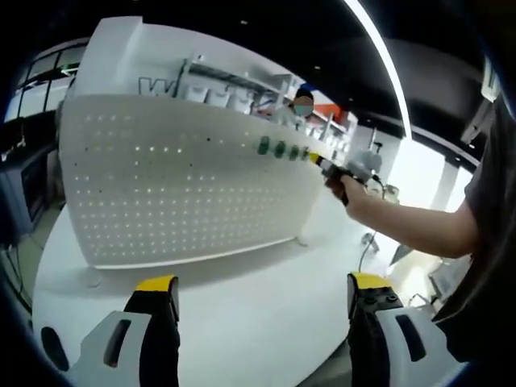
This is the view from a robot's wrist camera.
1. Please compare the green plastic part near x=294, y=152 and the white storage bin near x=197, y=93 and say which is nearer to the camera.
I'd say the green plastic part.
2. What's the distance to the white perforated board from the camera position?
The camera is 26.0 centimetres from the white perforated board.
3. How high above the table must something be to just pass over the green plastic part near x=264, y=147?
It reaches 32.8 centimetres.
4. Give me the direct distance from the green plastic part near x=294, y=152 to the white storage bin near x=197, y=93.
Best guess: 188.2 centimetres.
